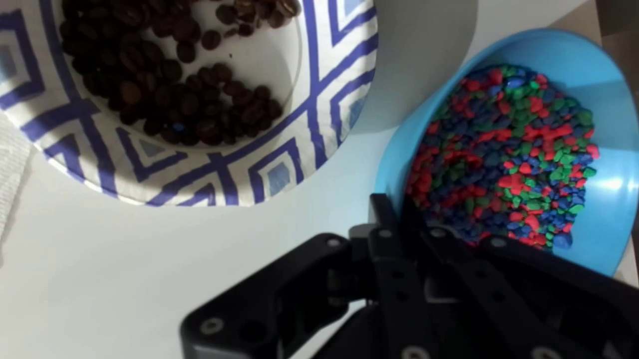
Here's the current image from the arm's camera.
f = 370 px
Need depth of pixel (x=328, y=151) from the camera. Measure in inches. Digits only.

6.6

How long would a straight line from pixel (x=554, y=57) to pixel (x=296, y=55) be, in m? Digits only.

0.141

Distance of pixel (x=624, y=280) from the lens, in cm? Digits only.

36.6

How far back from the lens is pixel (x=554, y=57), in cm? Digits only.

20.0

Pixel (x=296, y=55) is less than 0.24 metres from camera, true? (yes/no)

Yes

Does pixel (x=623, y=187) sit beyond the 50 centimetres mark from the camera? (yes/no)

No

